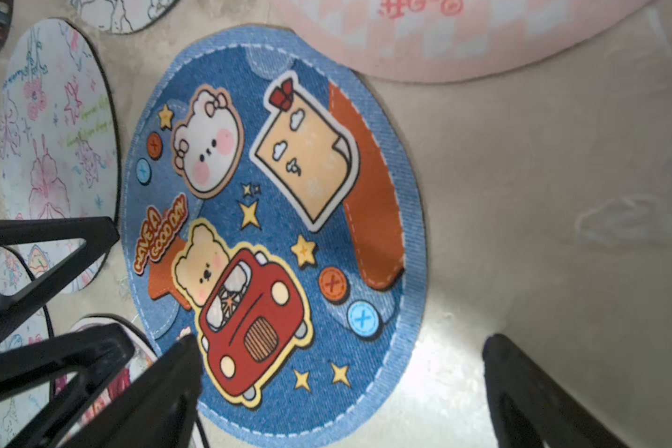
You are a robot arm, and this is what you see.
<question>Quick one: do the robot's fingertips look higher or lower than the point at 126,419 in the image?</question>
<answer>Higher.</answer>
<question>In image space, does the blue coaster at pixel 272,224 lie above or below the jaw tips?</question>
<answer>Above.</answer>
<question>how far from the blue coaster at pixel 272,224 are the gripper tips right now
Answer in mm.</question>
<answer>68 millimeters.</answer>
